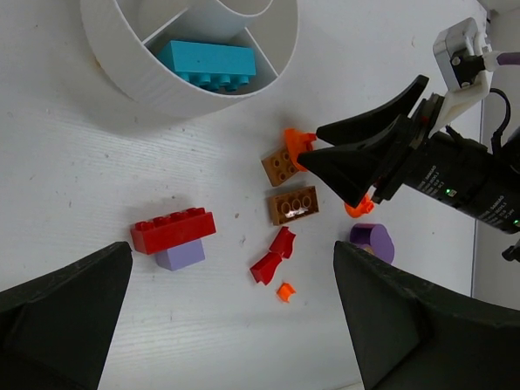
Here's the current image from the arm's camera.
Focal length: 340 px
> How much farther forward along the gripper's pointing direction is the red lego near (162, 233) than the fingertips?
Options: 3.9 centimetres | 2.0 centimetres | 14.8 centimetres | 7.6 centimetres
7.6 centimetres
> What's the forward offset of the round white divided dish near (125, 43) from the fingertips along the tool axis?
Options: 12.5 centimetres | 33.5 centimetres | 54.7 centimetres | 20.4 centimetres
12.5 centimetres
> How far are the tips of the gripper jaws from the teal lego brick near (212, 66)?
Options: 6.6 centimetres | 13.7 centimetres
13.7 centimetres
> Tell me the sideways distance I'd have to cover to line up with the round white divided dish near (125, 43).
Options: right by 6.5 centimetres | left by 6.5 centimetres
left by 6.5 centimetres
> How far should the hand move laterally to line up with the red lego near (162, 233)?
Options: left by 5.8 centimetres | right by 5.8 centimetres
left by 5.8 centimetres
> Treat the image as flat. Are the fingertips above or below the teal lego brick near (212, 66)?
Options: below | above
below
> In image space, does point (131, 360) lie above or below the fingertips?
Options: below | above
below
